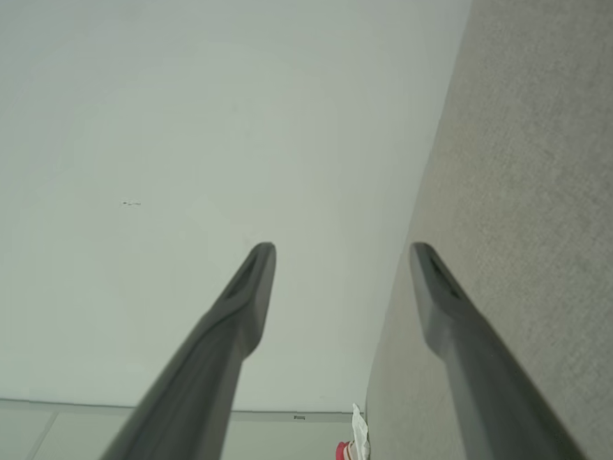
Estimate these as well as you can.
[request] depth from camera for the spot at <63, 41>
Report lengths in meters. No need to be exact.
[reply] 0.56 meters
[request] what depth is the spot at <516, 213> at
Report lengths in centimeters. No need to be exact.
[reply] 20 centimeters
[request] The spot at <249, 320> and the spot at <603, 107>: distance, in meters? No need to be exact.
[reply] 0.18 meters
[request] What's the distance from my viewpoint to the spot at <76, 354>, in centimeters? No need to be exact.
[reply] 103 centimeters
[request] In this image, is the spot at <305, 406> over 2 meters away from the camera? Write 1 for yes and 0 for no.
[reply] 0
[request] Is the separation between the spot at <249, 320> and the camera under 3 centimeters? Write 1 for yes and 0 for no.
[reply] 0
